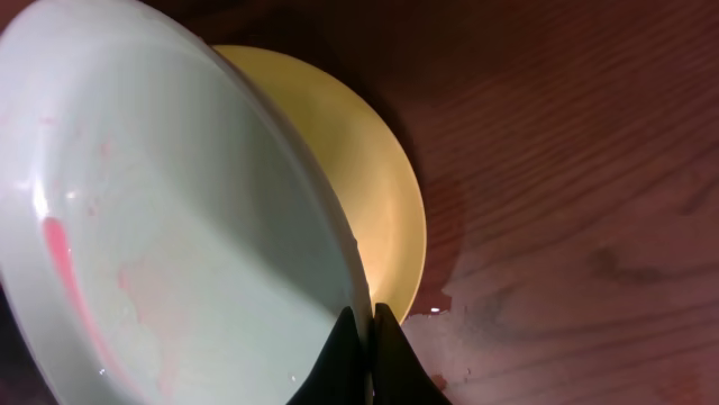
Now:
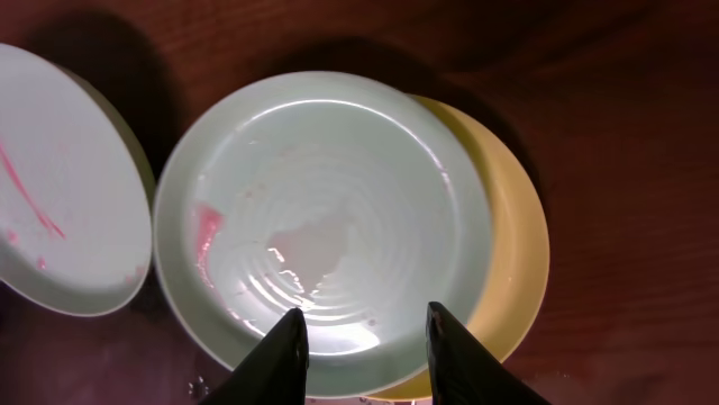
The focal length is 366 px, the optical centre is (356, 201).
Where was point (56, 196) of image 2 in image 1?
out of view
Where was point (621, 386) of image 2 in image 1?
[480, 310]
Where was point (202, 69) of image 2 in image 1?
out of view
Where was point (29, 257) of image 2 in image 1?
out of view
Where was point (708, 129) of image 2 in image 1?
[498, 31]
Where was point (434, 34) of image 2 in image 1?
out of view
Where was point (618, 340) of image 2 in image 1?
[467, 266]
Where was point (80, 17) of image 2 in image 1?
out of view
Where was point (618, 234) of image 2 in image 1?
[442, 158]
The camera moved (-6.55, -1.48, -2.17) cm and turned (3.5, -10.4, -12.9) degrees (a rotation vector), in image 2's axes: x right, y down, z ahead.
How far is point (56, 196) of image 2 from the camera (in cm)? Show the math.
Same point in image 1: out of view, so can't triangulate
Estimated depth ≈ 26.5 cm
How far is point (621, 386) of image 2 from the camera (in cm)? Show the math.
Same point in image 1: (480, 310)
Lens distortion: small
With the camera's turn undone = (480, 310) rotated by (-3.5, 10.4, 12.9) degrees = (529, 380)
Shift in x = 529 - 621 = -92 px
Pixels from centre = 529 - 356 = 173 px
Depth = (focal length * move right - pixels from centre * move ahead) / shift = (366 * (-6.55) - 173 * (-2.17)) / (-92) = (-2397.3 - (-375.41)) / (-92) = -2021.89 / (-92) = 22.0 cm
